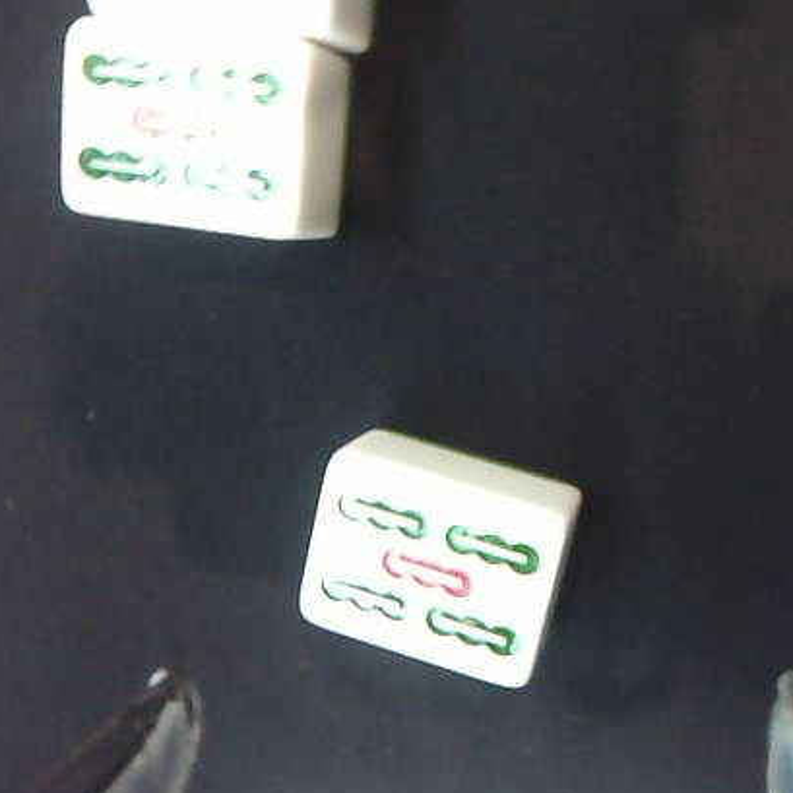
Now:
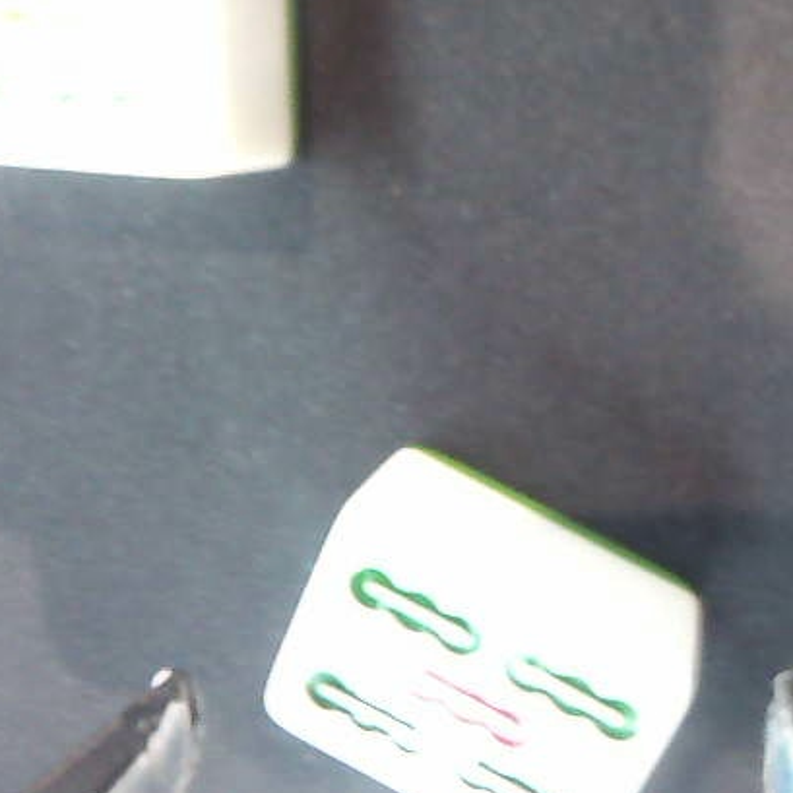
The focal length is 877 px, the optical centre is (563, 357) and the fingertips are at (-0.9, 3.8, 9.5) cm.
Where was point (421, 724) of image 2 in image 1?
[400, 596]
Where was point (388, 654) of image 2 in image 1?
[371, 551]
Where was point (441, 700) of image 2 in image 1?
[410, 575]
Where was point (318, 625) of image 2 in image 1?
[326, 544]
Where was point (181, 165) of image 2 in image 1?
[260, 231]
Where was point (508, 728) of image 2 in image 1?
[456, 583]
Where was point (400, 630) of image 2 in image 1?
[376, 531]
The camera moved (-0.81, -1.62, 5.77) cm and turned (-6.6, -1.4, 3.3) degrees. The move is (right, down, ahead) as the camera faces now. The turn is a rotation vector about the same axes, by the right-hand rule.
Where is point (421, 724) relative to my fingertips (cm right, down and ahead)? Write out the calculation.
In image 1: (400, 596)
Lens distortion: small
Corrected for the turn = (400, 596) rotated by (6.6, 1.4, -3.3) degrees = (437, 498)
Shift in y = 498 - 724 = -226 px
Pixels from centre = 498 - 357 = 141 px
Depth = (focal length * move down - pixels from centre * move ahead) / shift = (877 * (-1.62) - 141 * 5.77) / (-226) = (-1420.74 - 813.57) / (-226) = -2234.31 / (-226) = 9.9 cm
Right of the camera = (x - centre x) * depth / focal length = (421 - 563) * 9.9 / 877 = -1.6 cm
Down from the camera = (y - centre y) * depth / focal length = (724 - 357) * 9.9 / 877 = 4.1 cm
From the fingertips = (right, down, depth) - fingertips = (-1.6, 4.1, 9.9) - (-0.9, 3.8, 9.5) = (-0.7, 0.3, 0.4) cm
Would closing now pinch that exact spot? yes
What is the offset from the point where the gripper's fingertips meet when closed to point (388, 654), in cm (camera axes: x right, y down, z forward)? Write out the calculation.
In image 1: (371, 551)
Lens distortion: small
Corrected for the turn = (371, 551) rotated by (6.6, 1.4, -3.3) degrees = (405, 456)
Shift in y = 456 - 654 = -198 px
Pixels from centre = 456 - 357 = 99 px
Depth = (focal length * move down - pixels from centre * move ahead) / shift = (877 * (-1.62) - 99 * 5.77) / (-198) = (-1420.74 - 571.23) / (-198) = -1991.97 / (-198) = 10.1 cm
Right of the camera = (x - centre x) * depth / focal length = (388 - 563) * 10.1 / 877 = -2.0 cm
Down from the camera = (y - centre y) * depth / focal length = (654 - 357) * 10.1 / 877 = 3.4 cm
From the fingertips = (right, down, depth) - fingertips = (-2.0, 3.4, 10.1) - (-0.9, 3.8, 9.5) = (-1.1, -0.4, 0.6) cm
Would closing now pinch that exact spot? maybe
